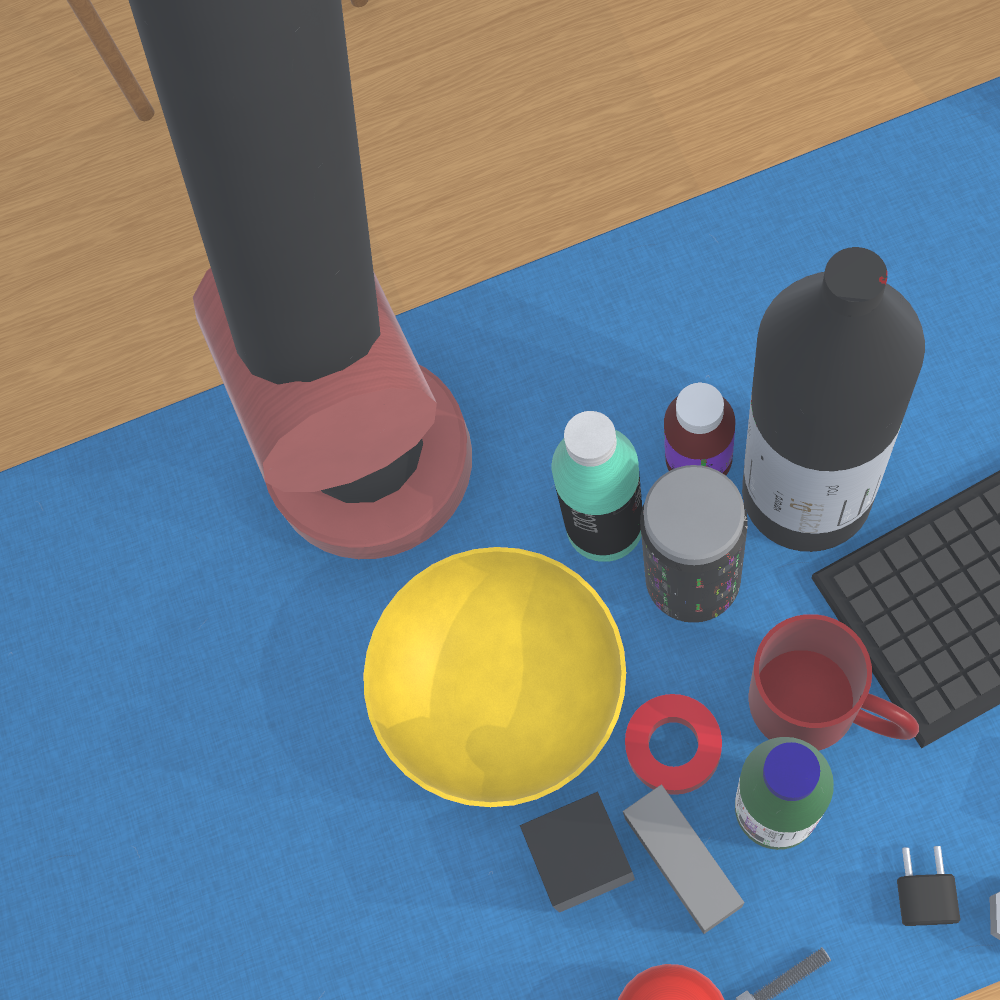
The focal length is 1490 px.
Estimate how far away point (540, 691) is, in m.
0.984
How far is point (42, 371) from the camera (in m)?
2.185
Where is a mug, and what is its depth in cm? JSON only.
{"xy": [819, 685], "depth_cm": 96.3}
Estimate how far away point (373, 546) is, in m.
1.004
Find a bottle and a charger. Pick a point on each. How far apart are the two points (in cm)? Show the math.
Bottle: pixel (699, 429), depth ≈ 94.2 cm
Charger: pixel (927, 895), depth ≈ 89.6 cm
Offset in the image plane ≈ 31.2 cm
Depth offset = 94.2 − 89.6 = 4.6 cm
Straight-line distance = √(offset in the image plane² + depth offset²) = √(31.2² + 4.6²) = 31.5 cm
